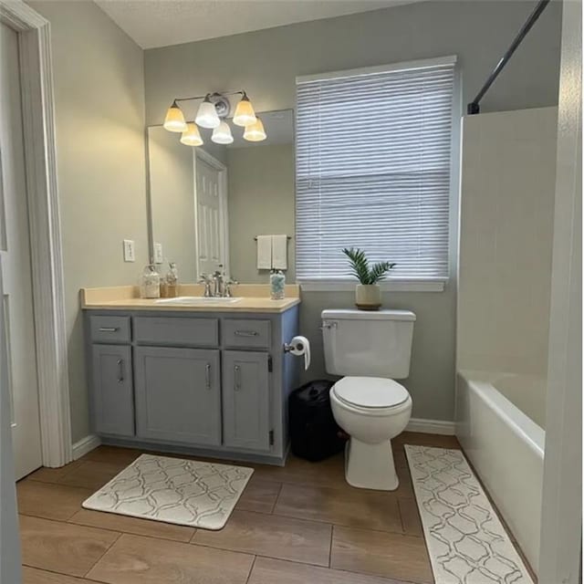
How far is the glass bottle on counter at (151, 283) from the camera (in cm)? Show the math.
Edge pixels: (150, 263), (150, 299)
Real size ≈ 22.9 cm
Size in the image = 299 - 263 = 36 px
Focal length ≈ 340 px
Distance from the camera = focal length · real size / size in the image = 340 · 22.9 / 36 = 216.3 cm
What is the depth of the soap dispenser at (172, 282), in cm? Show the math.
Edge pixels: (171, 262), (171, 297)
Real size ≈ 24.0 cm
Size in the image = 297 - 262 = 35 px
Distance from the camera = focal length · real size / size in the image = 340 · 24.0 / 35 = 233.1 cm
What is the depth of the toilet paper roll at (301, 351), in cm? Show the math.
Edge pixels: (302, 336), (305, 370)
Real size ≈ 17.8 cm
Size in the image = √((305 - 302)² + (370 - 336)²) = 34 px
Distance from the camera = focal length · real size / size in the image = 340 · 17.8 / 34 = 178.0 cm
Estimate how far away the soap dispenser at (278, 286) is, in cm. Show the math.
Edge pixels: (277, 269), (277, 299)
Real size ≈ 17.9 cm
Size in the image = 299 - 269 = 30 px
Distance from the camera = focal length · real size / size in the image = 340 · 17.9 / 30 = 202.9 cm
